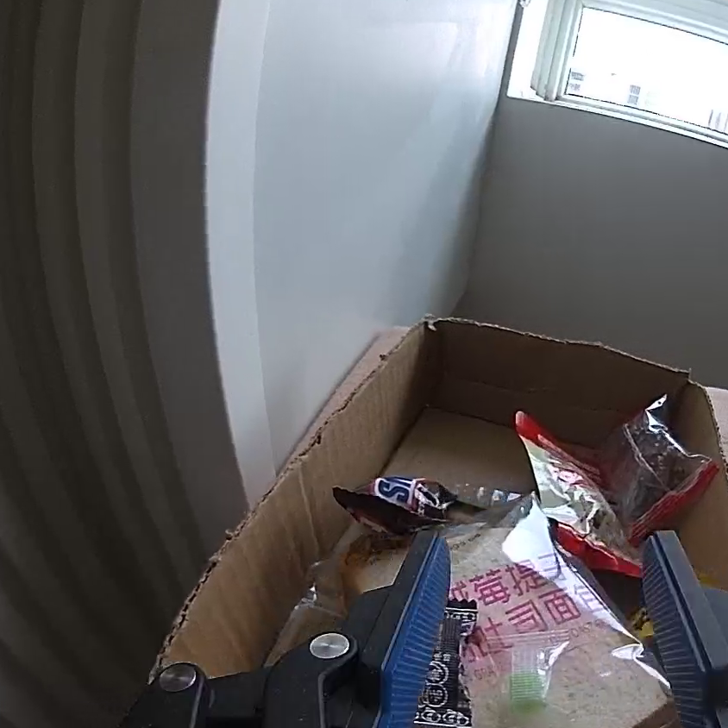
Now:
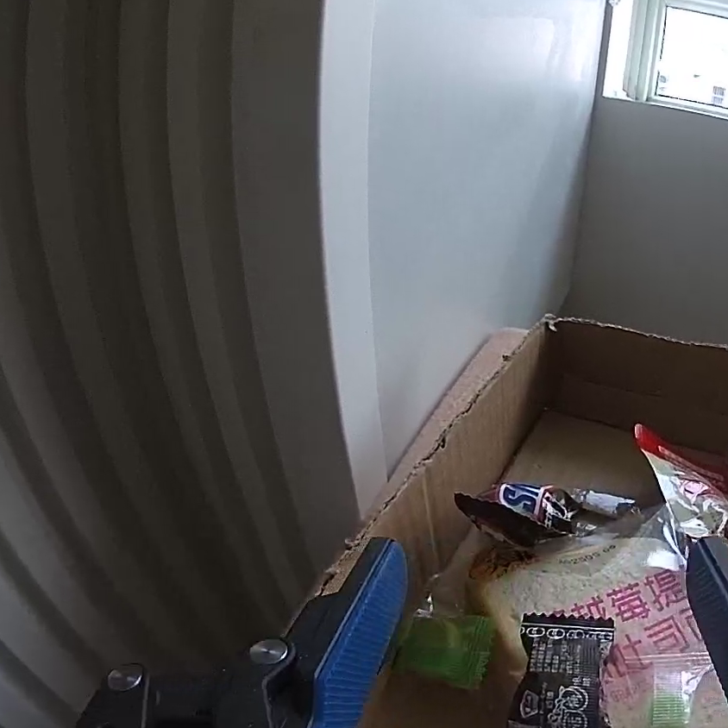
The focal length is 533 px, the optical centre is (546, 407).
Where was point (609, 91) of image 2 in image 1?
[515, 90]
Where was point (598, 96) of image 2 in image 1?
[502, 96]
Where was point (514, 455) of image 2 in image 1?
[395, 450]
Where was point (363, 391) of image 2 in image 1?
[249, 389]
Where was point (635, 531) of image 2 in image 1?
[500, 521]
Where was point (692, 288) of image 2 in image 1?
[588, 286]
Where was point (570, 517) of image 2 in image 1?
[445, 508]
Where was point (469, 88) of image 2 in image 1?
[363, 93]
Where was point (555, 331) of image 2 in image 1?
[435, 330]
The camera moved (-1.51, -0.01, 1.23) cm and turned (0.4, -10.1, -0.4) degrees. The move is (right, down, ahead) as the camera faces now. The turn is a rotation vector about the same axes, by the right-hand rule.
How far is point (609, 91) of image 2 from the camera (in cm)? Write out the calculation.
In image 1: (515, 90)
Lens distortion: too large to triangulate
Estimated depth ~ 68.6 cm
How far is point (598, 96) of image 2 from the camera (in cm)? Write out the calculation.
In image 1: (502, 96)
Lens distortion: too large to triangulate
Estimated depth ~ 66.7 cm
